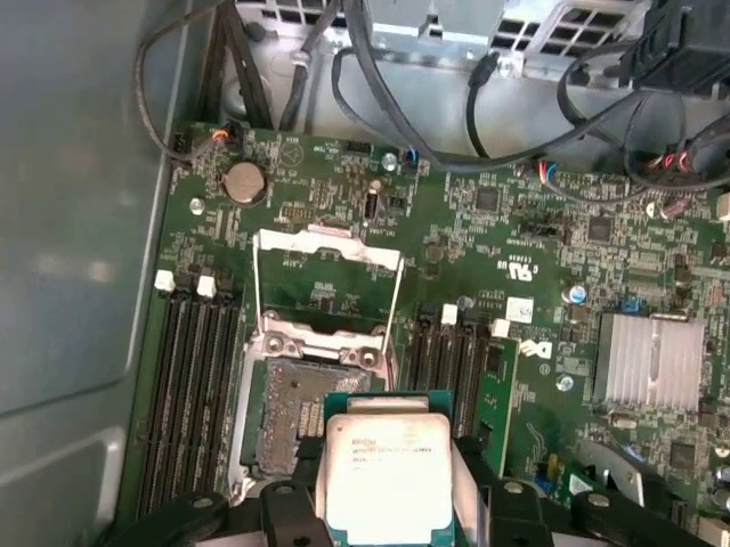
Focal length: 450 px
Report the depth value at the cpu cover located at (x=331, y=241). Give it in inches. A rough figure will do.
9

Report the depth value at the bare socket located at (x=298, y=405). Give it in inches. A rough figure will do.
9

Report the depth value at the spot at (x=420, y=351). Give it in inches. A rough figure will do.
9

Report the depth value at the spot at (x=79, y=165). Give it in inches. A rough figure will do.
7

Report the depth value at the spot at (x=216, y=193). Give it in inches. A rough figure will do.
9

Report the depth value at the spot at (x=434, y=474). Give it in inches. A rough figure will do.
6

